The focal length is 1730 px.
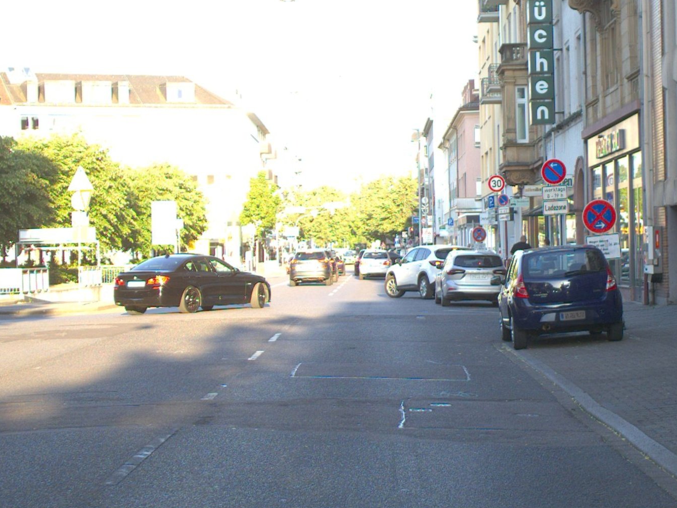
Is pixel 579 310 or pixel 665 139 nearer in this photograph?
pixel 579 310

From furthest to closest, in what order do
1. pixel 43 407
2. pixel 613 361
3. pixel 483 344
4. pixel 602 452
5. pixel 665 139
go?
pixel 665 139 → pixel 483 344 → pixel 613 361 → pixel 43 407 → pixel 602 452

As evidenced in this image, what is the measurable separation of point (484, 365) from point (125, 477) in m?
12.2

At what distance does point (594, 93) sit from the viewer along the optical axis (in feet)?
169

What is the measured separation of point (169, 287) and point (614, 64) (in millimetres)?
13838

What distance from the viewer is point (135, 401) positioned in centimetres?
1768

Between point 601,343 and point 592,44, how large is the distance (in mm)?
26713

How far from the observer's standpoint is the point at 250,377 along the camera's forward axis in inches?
801

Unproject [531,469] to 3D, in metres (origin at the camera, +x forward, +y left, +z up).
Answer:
(12.35, -1.38, -1.53)

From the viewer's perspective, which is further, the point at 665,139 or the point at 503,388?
the point at 665,139

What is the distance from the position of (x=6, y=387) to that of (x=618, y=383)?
7190 millimetres

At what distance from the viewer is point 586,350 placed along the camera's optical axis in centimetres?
2508

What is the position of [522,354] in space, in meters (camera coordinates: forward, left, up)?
(25.58, -2.72, -1.49)

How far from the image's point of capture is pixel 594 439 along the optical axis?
47.1ft

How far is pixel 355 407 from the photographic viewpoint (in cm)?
1687

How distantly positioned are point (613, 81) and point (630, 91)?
4419 mm

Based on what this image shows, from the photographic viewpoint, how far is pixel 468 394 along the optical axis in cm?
1864

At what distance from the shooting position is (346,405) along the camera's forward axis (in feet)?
56.0

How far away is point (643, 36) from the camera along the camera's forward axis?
41376mm

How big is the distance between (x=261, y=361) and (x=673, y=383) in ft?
20.8

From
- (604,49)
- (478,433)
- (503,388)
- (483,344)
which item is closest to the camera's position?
(478,433)

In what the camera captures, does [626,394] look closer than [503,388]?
Yes

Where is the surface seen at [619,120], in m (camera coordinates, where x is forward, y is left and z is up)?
(44.50, -7.24, 3.42)
